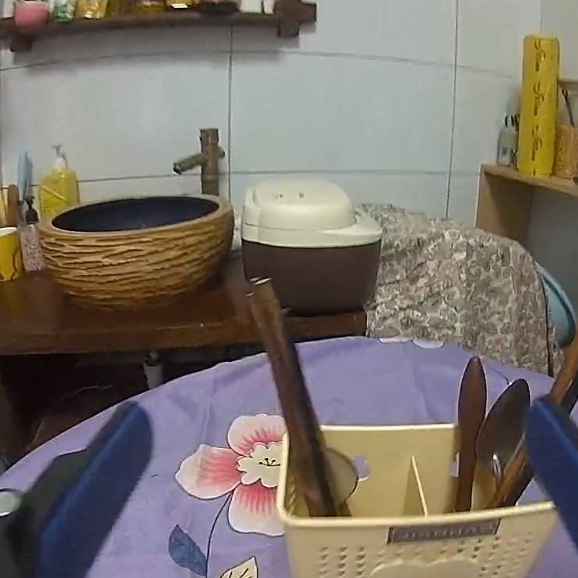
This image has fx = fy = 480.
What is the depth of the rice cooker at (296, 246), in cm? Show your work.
True size: about 21.8 cm
Edges: (242, 246), (380, 246)
Size in pixels = 380 - 242 = 138 px
Distance = focal length * true size / size in pixels = 480 * 21.8 / 138 = 75.8 cm
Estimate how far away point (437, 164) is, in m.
1.270
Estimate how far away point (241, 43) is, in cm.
103.9
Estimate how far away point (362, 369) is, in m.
0.574
